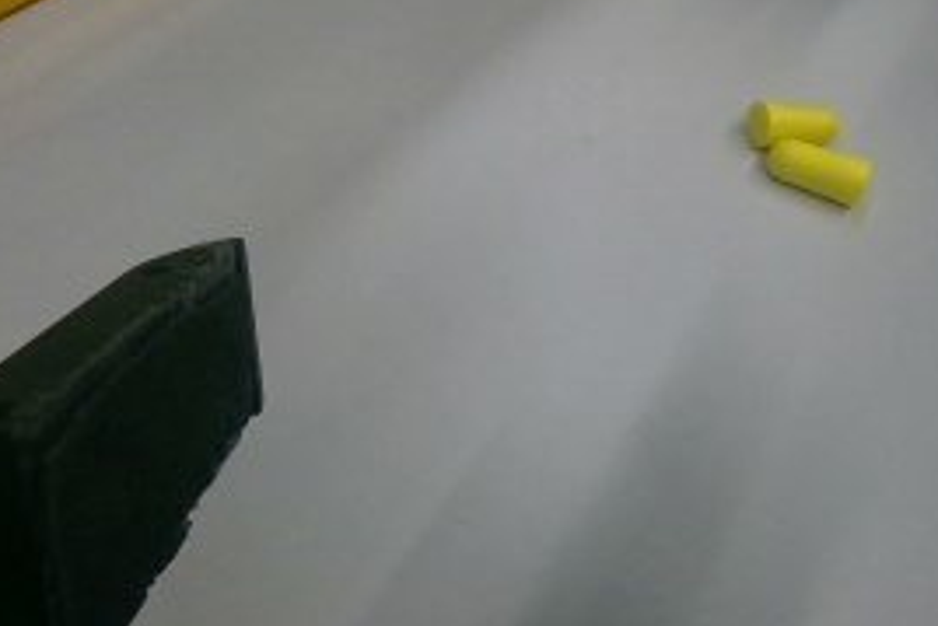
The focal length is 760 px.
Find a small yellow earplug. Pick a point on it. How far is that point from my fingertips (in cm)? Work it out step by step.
Where the fingertips would meet: pixel (621, 267), depth ≈ 11.4 cm
Small yellow earplug: pixel (831, 173), depth ≈ 19.1 cm
Ahead = object depth - fingertip depth = 19.1 - 11.4 = 7.7 cm
Right of the fingertips ≈ 6.0 cm
Down from the fingertips ≈ -1.9 cm
Total distance = √(ahead² + right² + down²) = √(7.7² + 6.0² + (-1.9)²) = 9.9 cm
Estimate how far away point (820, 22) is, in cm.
25.0
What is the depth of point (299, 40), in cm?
21.1
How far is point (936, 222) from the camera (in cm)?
20.1
